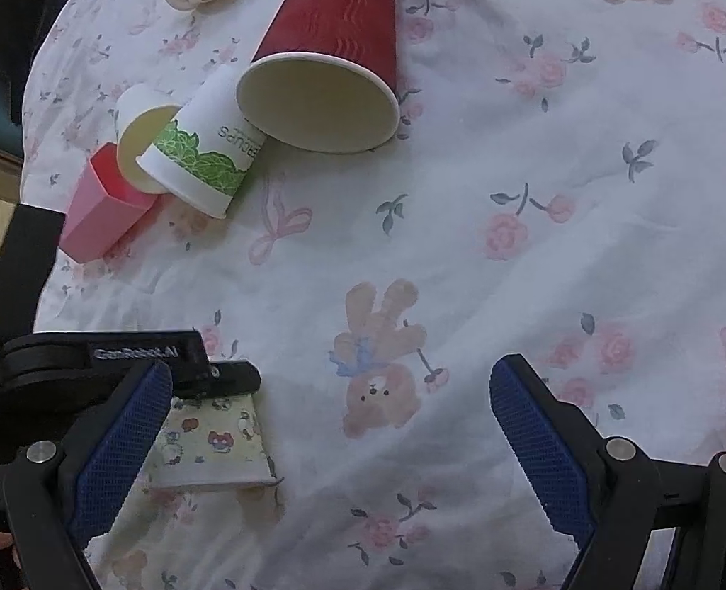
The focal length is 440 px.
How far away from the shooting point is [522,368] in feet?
0.359

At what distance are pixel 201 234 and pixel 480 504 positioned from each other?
24.6 centimetres

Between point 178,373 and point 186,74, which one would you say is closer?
point 178,373

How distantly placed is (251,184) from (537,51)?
198mm

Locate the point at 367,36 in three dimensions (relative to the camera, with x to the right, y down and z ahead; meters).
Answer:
(0.004, -0.126, 0.187)

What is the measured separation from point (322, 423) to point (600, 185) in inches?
7.23

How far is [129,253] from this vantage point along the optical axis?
1.067ft

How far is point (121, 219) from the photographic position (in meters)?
0.297

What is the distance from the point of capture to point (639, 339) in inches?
6.27

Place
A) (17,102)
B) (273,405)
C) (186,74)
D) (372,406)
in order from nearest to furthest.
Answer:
1. (372,406)
2. (273,405)
3. (186,74)
4. (17,102)

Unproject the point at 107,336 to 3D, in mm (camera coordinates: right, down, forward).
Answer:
(-93, 18, 140)

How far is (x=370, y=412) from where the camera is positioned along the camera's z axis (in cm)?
21.5

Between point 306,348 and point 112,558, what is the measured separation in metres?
0.263

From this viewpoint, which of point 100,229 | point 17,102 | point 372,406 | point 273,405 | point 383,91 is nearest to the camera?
point 383,91

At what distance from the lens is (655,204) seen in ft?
0.527

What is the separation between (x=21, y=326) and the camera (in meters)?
0.129

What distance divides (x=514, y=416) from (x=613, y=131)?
0.492ft

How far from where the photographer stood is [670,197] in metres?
0.157

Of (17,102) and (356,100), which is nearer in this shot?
(356,100)

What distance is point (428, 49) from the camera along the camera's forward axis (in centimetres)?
22.8

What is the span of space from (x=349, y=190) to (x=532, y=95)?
11.5 cm

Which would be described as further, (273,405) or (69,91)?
(69,91)

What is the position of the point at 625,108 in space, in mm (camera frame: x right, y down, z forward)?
(130, -85, 170)
